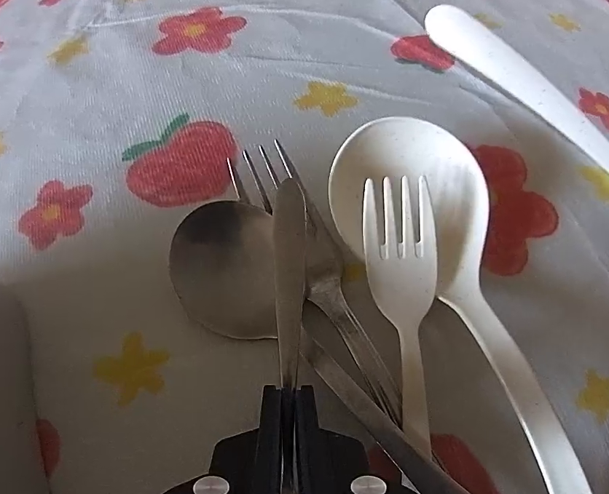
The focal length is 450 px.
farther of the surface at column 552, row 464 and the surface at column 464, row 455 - The surface at column 464, row 455
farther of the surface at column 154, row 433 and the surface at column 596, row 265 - The surface at column 596, row 265
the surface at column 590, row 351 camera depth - 14.1 centimeters
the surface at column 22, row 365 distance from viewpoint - 13.1 centimeters
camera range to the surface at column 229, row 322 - 14.4 centimeters
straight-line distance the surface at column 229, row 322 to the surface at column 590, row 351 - 13.4 centimeters
